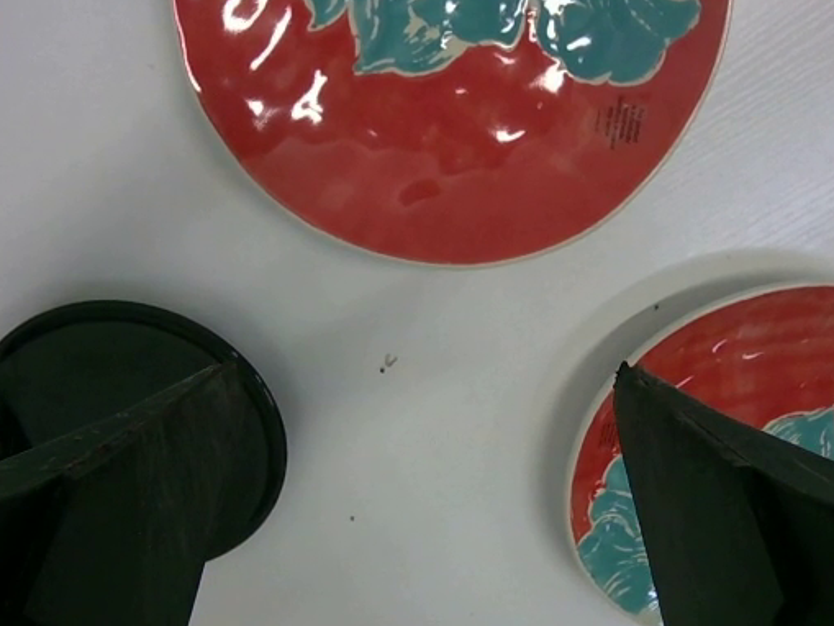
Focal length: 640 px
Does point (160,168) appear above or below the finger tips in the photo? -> Above.
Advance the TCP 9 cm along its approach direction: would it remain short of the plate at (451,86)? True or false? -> True.
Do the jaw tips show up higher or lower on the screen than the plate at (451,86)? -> Lower.
